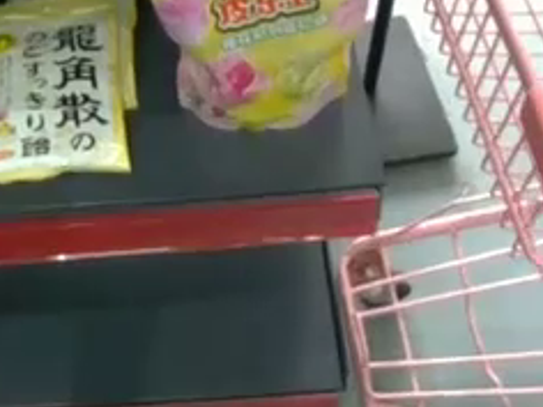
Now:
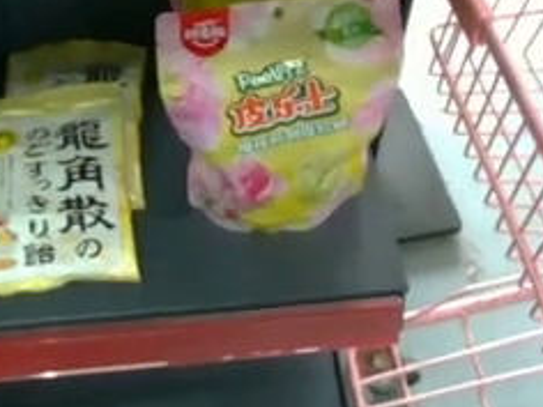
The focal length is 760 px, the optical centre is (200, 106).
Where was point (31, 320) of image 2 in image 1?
[33, 207]
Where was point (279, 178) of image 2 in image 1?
[263, 74]
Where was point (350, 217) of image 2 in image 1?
[334, 118]
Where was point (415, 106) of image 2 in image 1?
[418, 33]
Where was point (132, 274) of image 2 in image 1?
[123, 166]
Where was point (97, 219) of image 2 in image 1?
[91, 115]
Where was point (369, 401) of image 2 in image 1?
[358, 308]
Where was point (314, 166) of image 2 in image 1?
[296, 64]
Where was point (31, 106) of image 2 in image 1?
[29, 11]
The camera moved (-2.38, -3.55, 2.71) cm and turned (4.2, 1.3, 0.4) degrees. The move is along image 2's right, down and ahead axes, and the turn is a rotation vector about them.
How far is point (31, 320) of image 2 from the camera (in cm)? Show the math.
In image 1: (33, 207)
Lens distortion: small
Without the rotation = (33, 207) rotated by (-4.2, -1.3, -0.4) degrees = (14, 266)
Parallax in y = 266 - 320 = -54 px
Pixels from centre = 266 - 106 = 160 px
Depth = (focal length · move down - pixels from centre · move ahead) / parallax = (760 · (-3.55) - 160 · 2.71) / (-54) = (-2698 - 433.6) / (-54) = -3131.6 / (-54) = 58.0 cm
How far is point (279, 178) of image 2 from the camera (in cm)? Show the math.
In image 1: (263, 74)
Lens distortion: small
Without the rotation = (263, 74) rotated by (-4.2, -1.3, -0.4) degrees = (246, 129)
Parallax in y = 129 - 178 = -49 px
Pixels from centre = 129 - 106 = 23 px
Depth = (focal length · move down - pixels from centre · move ahead) / parallax = (760 · (-3.55) - 23 · 2.71) / (-49) = (-2698 - 62.33) / (-49) = -2760.33 / (-49) = 56.3 cm
